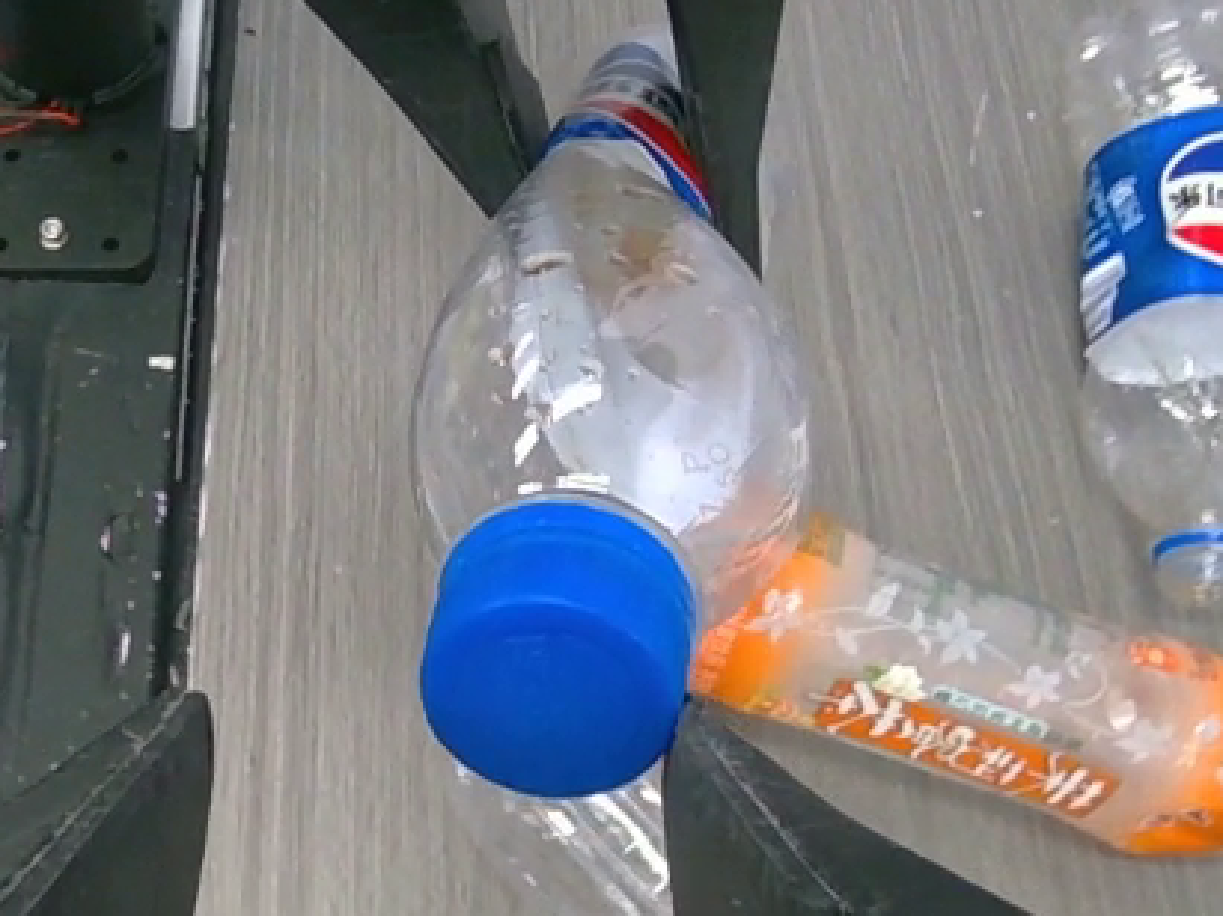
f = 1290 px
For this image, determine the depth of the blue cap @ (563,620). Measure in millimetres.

133 mm.

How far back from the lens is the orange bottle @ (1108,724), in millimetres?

353 mm.

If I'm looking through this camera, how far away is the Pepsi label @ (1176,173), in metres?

0.427 m.

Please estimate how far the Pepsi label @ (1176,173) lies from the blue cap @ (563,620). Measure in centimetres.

40.0 cm.

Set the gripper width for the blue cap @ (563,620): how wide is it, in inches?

1.1 in.

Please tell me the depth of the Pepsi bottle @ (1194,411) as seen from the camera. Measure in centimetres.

40.8 cm.

